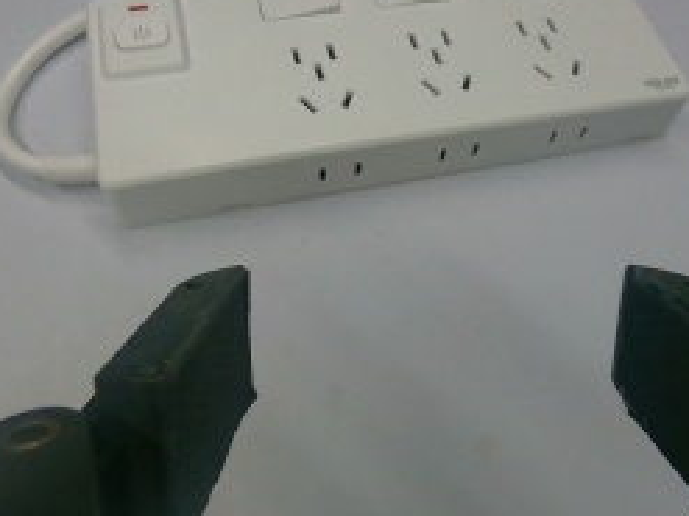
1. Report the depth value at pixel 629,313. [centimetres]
approximately 9.2 centimetres
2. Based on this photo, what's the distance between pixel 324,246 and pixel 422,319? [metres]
approximately 0.042 metres
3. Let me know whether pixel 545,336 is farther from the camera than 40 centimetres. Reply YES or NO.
NO
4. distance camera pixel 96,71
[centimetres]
approximately 21.3 centimetres
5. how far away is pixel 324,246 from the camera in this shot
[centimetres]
approximately 21.0 centimetres
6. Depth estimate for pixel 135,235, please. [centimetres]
approximately 21.0 centimetres
